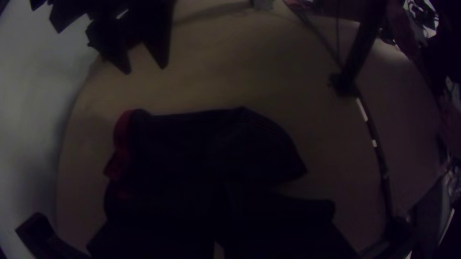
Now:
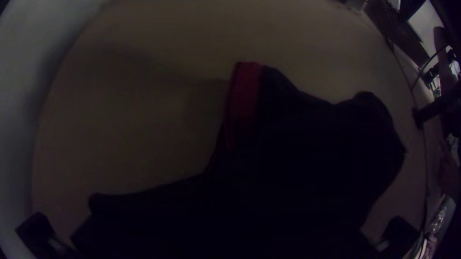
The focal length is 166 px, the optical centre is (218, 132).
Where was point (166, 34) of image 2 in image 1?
[114, 96]
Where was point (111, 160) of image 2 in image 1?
[92, 165]
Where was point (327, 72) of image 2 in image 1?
[189, 91]
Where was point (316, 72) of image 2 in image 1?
[180, 94]
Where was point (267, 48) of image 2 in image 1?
[154, 91]
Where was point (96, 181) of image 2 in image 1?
[87, 176]
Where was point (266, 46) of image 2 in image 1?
[154, 90]
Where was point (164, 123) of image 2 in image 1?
[109, 144]
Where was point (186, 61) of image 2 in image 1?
[119, 112]
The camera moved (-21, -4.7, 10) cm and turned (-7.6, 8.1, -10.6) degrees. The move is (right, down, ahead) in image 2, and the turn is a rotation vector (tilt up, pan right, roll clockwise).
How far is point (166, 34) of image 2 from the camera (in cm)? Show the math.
In image 1: (114, 96)
Lens distortion: too large to triangulate
Depth by eye ≈ 19.2 cm
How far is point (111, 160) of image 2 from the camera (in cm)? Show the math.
In image 1: (92, 165)
Lens distortion: too large to triangulate
Depth by eye ≈ 14.5 cm
